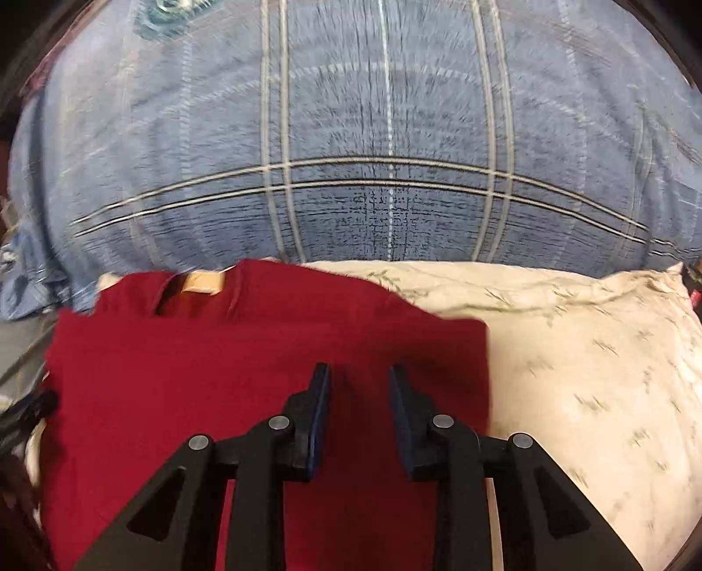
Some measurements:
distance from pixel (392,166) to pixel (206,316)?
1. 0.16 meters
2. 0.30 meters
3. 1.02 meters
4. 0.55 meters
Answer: 1
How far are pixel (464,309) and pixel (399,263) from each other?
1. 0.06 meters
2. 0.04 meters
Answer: 1
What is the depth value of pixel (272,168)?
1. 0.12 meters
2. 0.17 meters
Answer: 2
